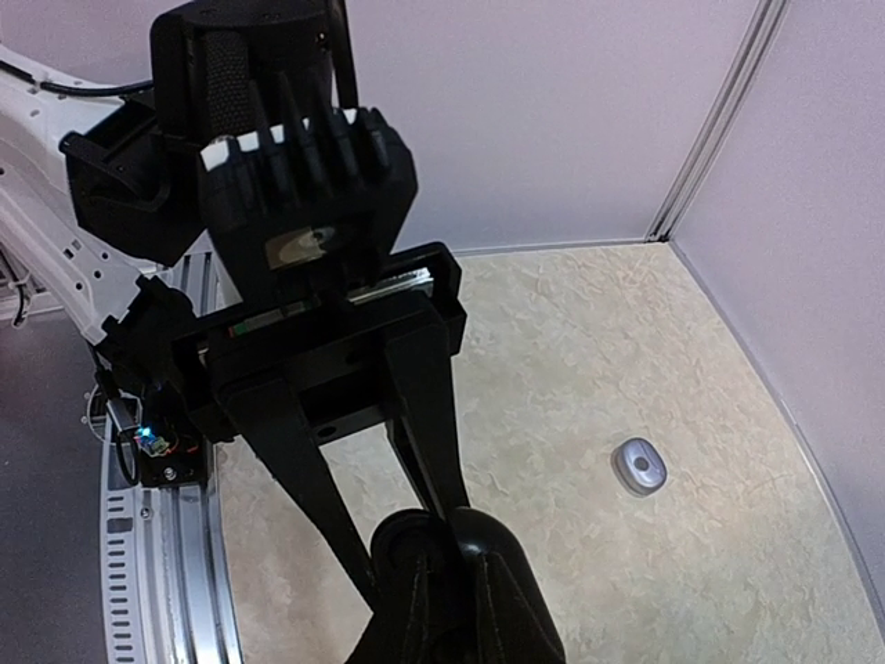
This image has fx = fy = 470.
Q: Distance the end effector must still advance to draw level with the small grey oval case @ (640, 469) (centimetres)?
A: Roughly 27.6 cm.
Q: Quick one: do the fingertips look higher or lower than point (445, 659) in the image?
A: Higher.
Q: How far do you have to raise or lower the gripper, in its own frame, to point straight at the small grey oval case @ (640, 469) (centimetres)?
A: Down by 22.6 cm.
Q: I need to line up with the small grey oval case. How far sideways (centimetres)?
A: Right by 20.1 cm.
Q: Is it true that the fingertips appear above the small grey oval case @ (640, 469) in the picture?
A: No.
